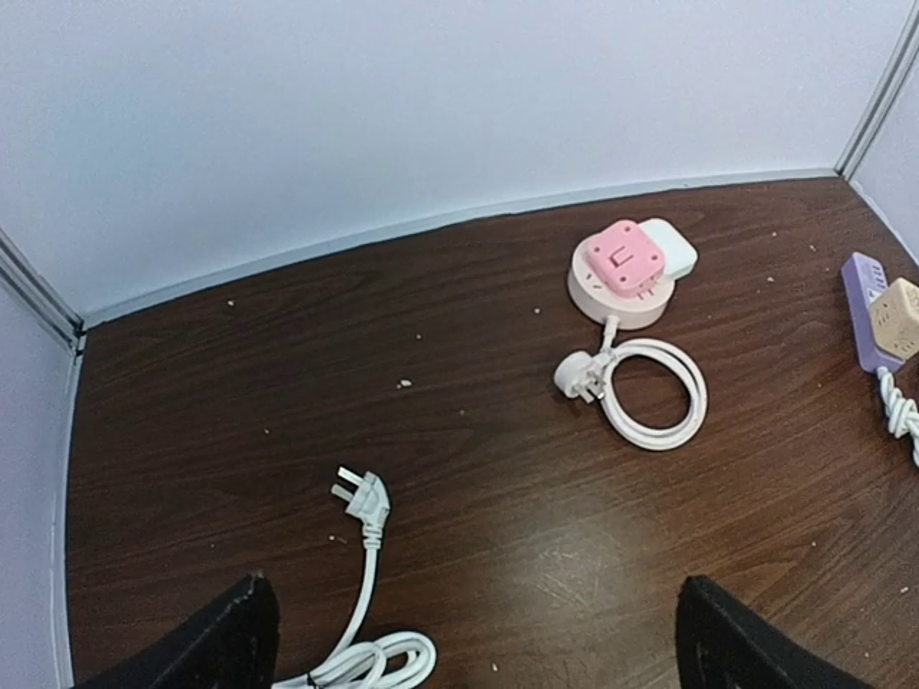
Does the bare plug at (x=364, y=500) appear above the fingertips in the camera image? Yes.
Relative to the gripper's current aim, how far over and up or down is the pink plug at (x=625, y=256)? Translate 5.2 in to the right and 0.0 in up.
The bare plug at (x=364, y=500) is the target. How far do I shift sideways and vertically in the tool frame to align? The alignment correction needed for the bare plug at (x=364, y=500) in the end effector's frame is 3.1 in to the left and 5.5 in down.
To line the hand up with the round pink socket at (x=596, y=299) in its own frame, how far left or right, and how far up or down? The sideways and vertical offset from the gripper's axis to the round pink socket at (x=596, y=299) is 4.2 in to the right and 1.4 in down.
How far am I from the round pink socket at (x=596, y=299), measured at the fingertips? 14.1 in in a straight line.
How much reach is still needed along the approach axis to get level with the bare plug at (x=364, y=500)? I'd say 7.6 in.
